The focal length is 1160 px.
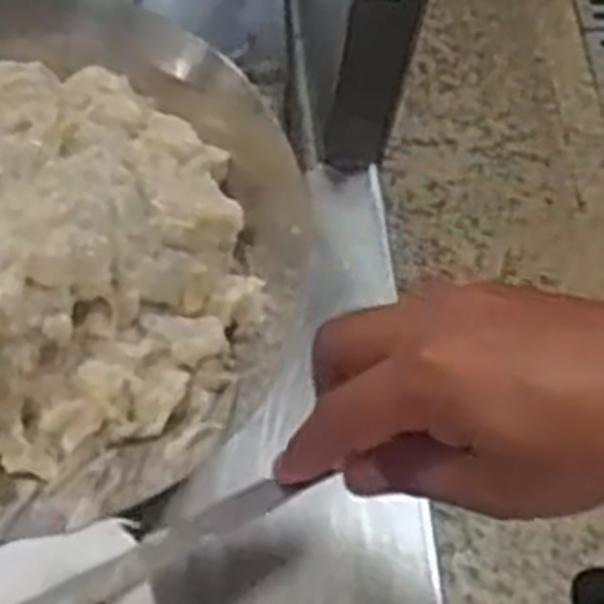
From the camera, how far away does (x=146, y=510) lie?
0.48 meters

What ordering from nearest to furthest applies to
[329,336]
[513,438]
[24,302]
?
[513,438], [329,336], [24,302]

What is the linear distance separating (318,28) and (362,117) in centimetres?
12.4

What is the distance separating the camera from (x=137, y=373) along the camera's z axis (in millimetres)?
536

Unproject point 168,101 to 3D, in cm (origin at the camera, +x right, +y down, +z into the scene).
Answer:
(-7.1, -10.7, 61.2)

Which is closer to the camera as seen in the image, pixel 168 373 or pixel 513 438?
pixel 513 438

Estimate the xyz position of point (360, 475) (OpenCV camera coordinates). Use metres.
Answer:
(0.021, 0.065, 0.450)

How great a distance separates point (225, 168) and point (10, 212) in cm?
12.3

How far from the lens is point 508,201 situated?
168.6 cm

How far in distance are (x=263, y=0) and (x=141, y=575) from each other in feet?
1.31

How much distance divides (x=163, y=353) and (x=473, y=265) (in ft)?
3.74

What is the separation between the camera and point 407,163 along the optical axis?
168.5cm

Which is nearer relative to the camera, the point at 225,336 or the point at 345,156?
the point at 225,336

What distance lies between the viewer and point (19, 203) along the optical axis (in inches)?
20.17

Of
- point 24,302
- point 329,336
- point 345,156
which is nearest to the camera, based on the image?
point 329,336

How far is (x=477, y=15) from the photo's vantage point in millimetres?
1817

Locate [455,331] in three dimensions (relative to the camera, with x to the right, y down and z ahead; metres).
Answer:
(0.052, 0.010, 0.417)

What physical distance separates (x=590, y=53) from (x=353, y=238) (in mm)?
1295

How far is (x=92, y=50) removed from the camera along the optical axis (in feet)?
1.98

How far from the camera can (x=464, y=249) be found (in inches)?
64.56

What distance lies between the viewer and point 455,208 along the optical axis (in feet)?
5.48

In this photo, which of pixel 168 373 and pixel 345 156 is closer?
pixel 168 373

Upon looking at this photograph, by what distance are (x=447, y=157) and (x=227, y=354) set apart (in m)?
1.20
